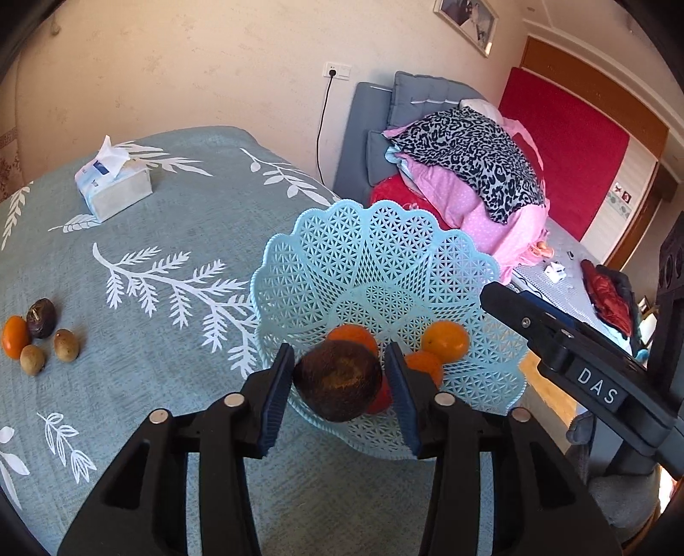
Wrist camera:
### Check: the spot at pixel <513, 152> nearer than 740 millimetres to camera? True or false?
false

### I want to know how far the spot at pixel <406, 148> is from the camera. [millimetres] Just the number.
1226

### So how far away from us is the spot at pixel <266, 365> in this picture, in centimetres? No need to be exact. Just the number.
13

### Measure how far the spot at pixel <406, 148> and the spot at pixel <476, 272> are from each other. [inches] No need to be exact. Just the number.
49

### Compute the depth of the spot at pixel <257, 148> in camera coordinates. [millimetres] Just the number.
433

